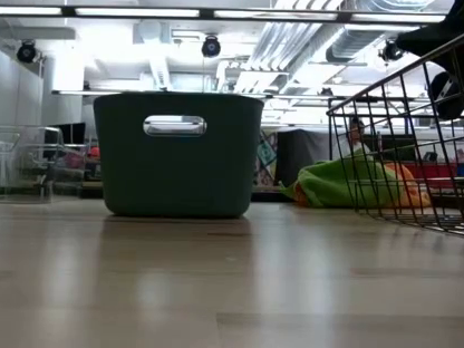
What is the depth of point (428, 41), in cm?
36.9
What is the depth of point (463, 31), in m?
0.358
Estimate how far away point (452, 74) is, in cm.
39.5
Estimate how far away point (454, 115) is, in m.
0.415
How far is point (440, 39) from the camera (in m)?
0.363
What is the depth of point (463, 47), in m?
0.359
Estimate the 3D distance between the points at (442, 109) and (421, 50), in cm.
10.3
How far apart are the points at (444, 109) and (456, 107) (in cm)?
3.1
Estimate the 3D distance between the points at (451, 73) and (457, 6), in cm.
9.1
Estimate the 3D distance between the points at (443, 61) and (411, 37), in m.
0.042
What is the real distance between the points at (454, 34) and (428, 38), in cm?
2.2
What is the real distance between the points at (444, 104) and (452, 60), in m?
0.084
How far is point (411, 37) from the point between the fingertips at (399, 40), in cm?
1.0
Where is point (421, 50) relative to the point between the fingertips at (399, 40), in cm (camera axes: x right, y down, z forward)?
1.8, 1.3, -0.7
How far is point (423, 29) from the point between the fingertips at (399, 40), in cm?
2.4
